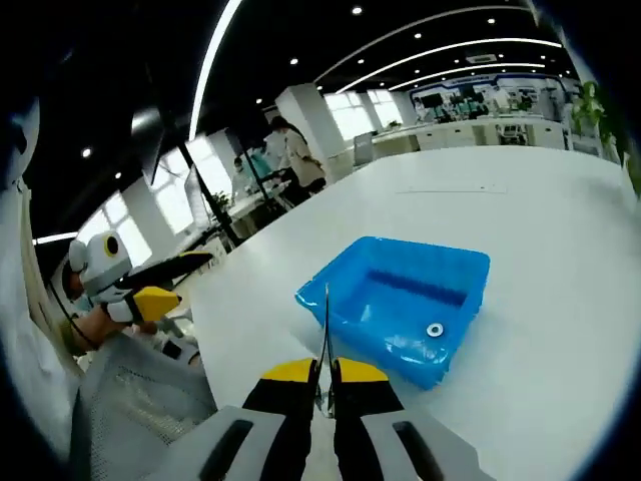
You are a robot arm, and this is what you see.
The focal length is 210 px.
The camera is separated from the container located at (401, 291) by 23 centimetres.
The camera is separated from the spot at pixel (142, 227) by 294 centimetres.
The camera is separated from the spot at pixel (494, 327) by 14 centimetres.
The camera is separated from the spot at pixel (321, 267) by 36 centimetres.
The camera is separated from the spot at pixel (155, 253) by 316 centimetres.
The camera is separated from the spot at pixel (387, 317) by 21 centimetres.
